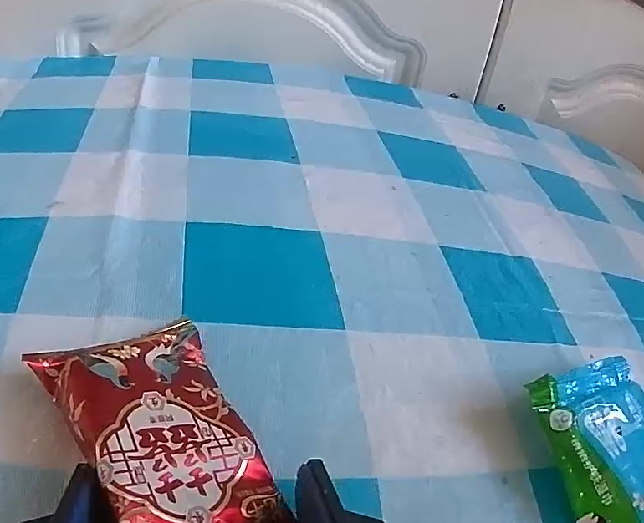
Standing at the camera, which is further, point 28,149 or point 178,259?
point 28,149

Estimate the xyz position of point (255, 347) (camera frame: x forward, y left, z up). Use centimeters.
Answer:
(16.2, 2.1, -2.8)

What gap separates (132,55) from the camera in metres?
0.35

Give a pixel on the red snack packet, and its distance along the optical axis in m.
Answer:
[171, 459], 0.103 m

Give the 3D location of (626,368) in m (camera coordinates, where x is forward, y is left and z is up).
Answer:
(0.178, -0.126, -0.036)

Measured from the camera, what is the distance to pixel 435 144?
32.7 centimetres

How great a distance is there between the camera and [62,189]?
0.672 ft

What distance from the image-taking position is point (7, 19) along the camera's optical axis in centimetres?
29.9

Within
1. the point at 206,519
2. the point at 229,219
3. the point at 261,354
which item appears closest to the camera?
the point at 206,519

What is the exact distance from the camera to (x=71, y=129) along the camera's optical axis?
0.25 m

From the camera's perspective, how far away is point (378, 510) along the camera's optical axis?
12.9cm

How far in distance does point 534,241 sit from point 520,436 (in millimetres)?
134

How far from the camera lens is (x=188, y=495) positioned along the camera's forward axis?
9.8 centimetres

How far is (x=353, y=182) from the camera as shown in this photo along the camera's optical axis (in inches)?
10.22

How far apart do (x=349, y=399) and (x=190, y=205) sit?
0.356ft

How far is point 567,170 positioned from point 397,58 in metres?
0.16

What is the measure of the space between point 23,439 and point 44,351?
1.27 inches

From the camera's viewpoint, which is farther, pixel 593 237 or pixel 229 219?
pixel 593 237
